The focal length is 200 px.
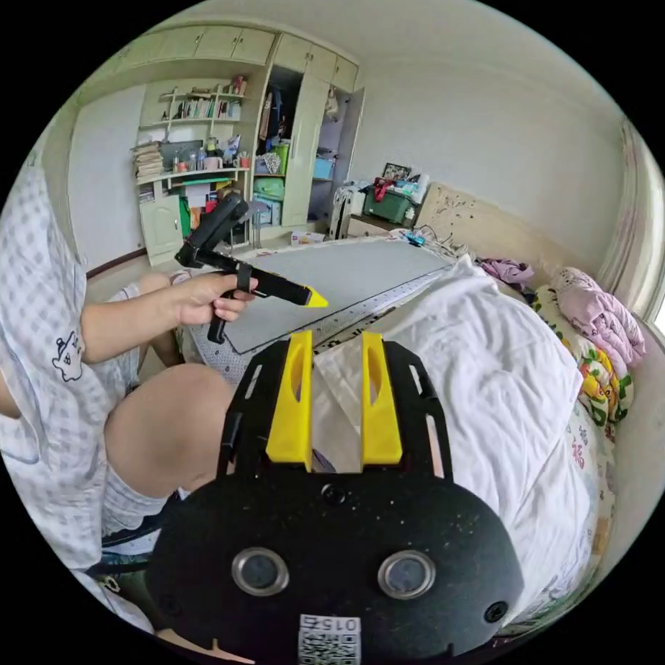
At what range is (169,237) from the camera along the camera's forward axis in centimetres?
200.1

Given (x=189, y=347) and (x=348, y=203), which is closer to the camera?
(x=189, y=347)

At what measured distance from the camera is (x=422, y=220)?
2.48 m

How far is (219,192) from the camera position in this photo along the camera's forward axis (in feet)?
7.75

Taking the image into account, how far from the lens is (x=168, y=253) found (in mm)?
2184

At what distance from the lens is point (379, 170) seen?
256.3 centimetres

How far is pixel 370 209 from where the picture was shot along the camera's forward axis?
260.8 cm

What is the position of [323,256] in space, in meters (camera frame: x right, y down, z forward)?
(-0.049, -0.425, 1.101)

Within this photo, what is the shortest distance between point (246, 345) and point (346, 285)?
520mm

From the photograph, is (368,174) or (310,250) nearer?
(310,250)

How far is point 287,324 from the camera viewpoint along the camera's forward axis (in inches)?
24.03

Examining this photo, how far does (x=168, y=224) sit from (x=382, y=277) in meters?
2.73

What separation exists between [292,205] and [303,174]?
55.7 cm

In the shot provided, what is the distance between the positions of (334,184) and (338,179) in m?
0.13

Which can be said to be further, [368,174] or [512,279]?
[368,174]

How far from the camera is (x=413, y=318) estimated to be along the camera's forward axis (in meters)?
0.35

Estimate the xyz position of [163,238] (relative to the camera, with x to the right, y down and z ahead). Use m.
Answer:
(-2.188, -1.234, 1.926)

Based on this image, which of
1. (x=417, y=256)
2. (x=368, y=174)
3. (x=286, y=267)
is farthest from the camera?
(x=368, y=174)

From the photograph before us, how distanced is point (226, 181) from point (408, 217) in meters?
2.69

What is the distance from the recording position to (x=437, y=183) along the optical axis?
2.15 m

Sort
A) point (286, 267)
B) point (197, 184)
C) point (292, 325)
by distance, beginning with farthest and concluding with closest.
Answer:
point (197, 184) > point (286, 267) > point (292, 325)

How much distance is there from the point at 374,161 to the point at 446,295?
11.281 ft

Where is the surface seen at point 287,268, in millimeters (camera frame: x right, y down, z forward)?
(-209, -299, 912)
